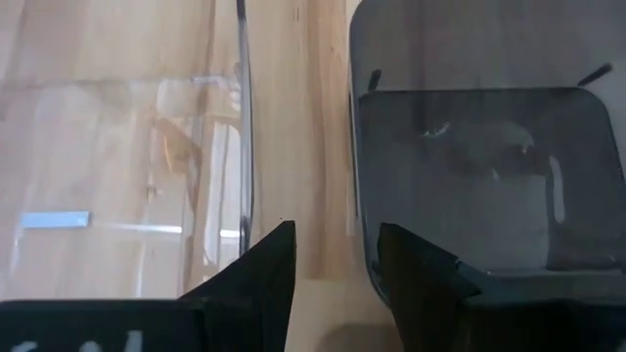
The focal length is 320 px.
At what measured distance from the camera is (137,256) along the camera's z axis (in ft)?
0.615

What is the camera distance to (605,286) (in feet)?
0.587

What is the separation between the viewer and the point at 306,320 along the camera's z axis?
18.0cm

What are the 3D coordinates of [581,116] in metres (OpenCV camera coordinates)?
(0.178, -0.041, 0.207)

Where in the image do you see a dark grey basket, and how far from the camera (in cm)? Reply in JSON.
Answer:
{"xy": [478, 176], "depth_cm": 19.8}

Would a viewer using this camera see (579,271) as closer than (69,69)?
Yes

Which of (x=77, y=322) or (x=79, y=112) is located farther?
(x=79, y=112)

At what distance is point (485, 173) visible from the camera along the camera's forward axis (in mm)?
198

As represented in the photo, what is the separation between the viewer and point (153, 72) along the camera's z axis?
0.213 metres

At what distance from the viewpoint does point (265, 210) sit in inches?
7.60

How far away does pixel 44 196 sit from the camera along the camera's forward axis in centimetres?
19.5

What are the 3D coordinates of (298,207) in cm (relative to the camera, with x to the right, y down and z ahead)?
(-0.8, 1.8, 19.3)

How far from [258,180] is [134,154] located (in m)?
0.082

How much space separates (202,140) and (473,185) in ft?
0.569

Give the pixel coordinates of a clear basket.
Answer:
(118, 176)

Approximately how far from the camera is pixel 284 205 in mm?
194

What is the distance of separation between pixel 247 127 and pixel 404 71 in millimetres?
111

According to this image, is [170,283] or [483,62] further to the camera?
[483,62]

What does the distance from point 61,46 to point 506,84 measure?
30.6 cm
